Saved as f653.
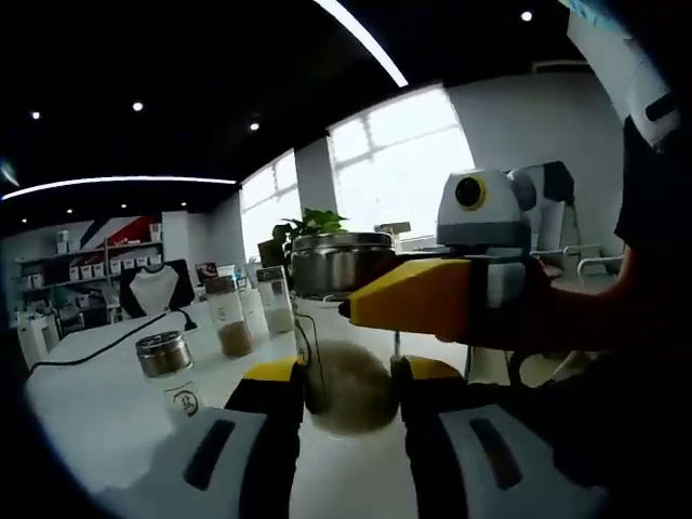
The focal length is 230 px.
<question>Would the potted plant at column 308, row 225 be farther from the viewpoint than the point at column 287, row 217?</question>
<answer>nope</answer>
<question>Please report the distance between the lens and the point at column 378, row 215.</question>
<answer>Somewhere near 2.61 m.</answer>
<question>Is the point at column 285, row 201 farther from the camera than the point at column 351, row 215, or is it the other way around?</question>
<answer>Looks like the point at column 285, row 201.</answer>
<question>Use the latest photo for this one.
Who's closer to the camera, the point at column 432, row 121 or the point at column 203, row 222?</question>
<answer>That's the point at column 432, row 121.</answer>
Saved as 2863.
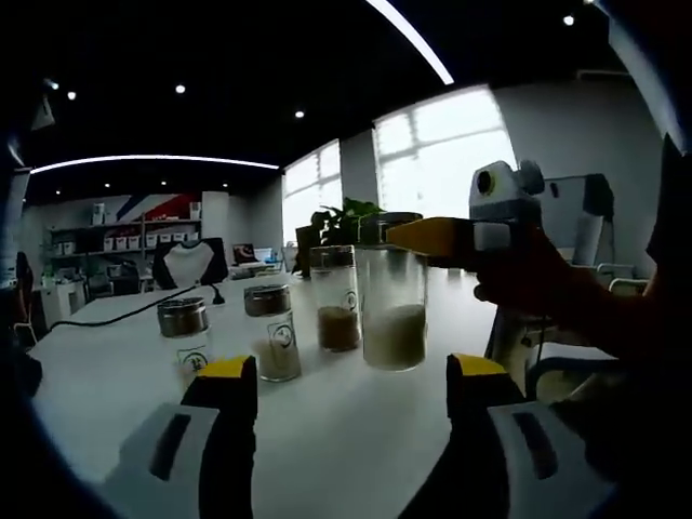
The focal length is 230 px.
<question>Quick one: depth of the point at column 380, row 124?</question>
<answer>2.73 m, roughly.</answer>
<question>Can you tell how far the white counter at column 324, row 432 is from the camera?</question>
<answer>0.12 m.</answer>
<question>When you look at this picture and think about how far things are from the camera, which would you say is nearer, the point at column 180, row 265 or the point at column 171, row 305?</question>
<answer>The point at column 171, row 305, I think.</answer>
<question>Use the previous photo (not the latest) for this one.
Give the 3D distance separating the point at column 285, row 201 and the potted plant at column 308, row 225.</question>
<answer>Looks like 2.60 m.</answer>
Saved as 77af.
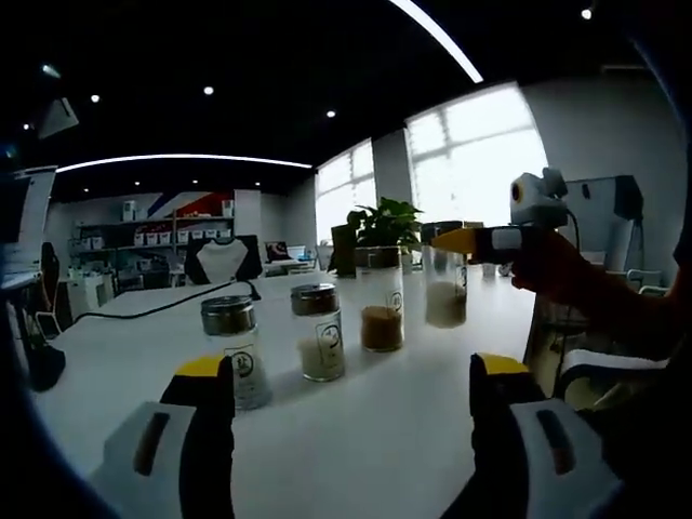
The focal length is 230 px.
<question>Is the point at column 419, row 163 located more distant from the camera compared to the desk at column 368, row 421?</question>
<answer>yep</answer>
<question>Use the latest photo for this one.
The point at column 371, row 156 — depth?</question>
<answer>3.28 m.</answer>
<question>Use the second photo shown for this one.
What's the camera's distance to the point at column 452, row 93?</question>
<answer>The point at column 452, row 93 sits about 1.96 m away.</answer>
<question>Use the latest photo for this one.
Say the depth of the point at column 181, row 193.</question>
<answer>3.87 m or so.</answer>
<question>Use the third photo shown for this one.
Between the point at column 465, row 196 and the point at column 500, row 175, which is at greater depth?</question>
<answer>The more distant is the point at column 465, row 196.</answer>
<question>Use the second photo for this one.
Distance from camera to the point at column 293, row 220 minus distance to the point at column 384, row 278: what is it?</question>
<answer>The point at column 293, row 220 is 3.97 m farther back.</answer>
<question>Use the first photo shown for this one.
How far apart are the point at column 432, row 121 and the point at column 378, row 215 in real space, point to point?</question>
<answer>That's roughly 1.29 m.</answer>
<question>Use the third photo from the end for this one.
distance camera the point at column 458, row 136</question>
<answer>Approximately 1.99 m.</answer>
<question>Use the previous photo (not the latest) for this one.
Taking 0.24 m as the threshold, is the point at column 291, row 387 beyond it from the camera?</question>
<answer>nope</answer>
